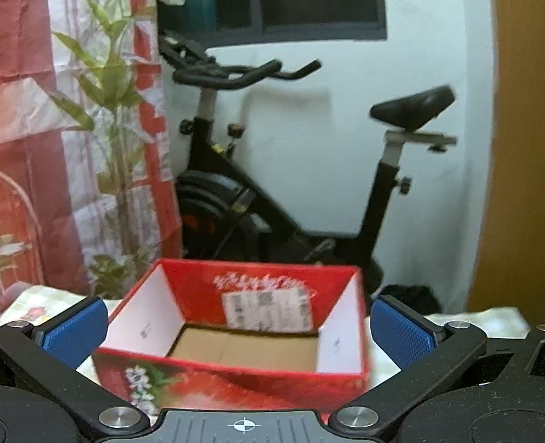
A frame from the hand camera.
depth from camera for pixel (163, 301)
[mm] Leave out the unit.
604

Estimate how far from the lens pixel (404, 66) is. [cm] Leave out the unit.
124.1

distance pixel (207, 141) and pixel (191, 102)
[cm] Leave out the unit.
23.6

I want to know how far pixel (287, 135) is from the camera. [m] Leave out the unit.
1.459

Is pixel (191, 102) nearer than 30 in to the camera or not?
no

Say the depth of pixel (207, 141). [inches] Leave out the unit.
49.6

